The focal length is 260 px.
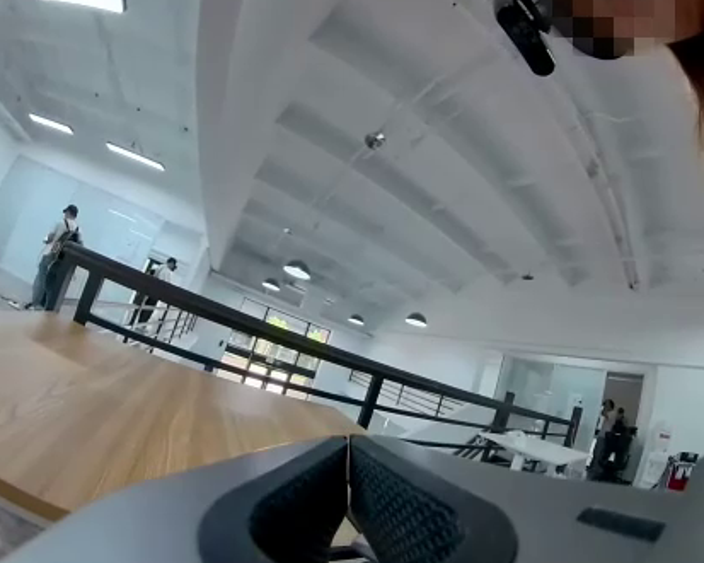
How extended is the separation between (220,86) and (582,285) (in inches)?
257.43

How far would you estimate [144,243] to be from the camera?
4.772 metres

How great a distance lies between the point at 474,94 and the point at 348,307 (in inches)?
245.70

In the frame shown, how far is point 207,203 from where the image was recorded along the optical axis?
3.071m

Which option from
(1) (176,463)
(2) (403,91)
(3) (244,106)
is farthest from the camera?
(2) (403,91)

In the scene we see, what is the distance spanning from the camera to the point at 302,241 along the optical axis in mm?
6649

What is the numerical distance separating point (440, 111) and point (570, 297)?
4.648 meters

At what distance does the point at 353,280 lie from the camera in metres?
7.483

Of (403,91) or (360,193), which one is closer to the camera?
(403,91)

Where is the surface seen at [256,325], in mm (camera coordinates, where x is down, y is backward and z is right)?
(187, -1084, -422)

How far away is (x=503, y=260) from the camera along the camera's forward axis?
502.9 centimetres

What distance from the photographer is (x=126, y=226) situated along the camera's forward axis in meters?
4.571

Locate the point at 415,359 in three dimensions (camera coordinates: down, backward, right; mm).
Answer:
(2166, -6924, 1788)

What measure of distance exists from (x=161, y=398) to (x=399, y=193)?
166.08 inches

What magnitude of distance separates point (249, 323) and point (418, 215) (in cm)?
392.5

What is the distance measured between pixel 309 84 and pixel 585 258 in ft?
16.756

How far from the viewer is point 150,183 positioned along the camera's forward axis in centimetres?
457.1

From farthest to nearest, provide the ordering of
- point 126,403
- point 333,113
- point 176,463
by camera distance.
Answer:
point 333,113, point 126,403, point 176,463

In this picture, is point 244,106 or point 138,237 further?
point 138,237

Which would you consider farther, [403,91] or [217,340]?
[217,340]

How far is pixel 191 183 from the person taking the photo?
15.700 feet

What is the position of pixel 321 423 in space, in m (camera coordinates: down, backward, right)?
(0.480, -0.786, -0.104)

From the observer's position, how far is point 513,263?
4940 millimetres
